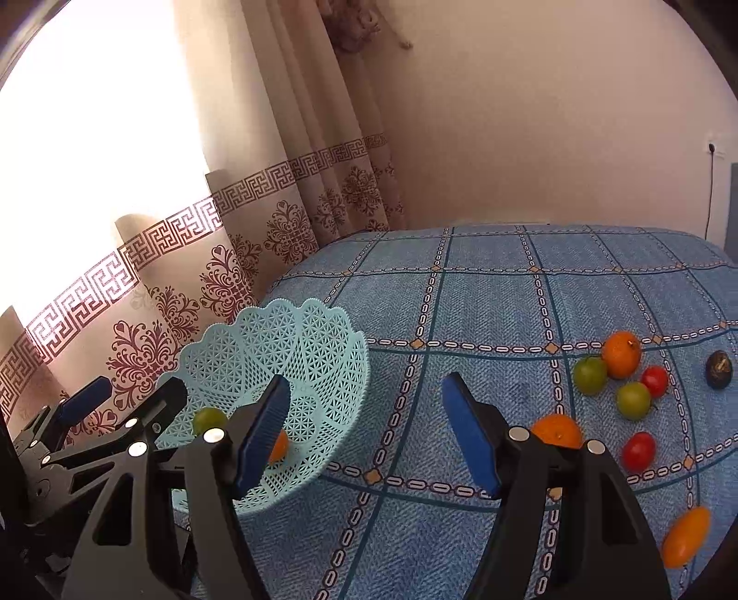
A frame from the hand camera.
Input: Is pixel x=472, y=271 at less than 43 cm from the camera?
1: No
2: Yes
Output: 2
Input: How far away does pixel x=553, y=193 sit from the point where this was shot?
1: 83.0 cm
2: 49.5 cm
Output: 1
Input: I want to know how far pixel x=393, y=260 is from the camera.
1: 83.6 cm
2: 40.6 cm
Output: 2
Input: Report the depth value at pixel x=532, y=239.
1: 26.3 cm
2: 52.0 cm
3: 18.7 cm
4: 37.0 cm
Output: 4
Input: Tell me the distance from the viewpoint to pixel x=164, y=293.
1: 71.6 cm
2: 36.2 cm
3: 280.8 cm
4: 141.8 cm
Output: 2
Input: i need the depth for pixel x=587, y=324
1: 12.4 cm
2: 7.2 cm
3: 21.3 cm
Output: 3
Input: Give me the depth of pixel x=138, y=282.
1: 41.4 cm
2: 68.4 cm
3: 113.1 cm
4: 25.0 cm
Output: 4
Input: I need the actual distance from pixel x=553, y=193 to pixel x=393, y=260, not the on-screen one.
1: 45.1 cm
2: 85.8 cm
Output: 2
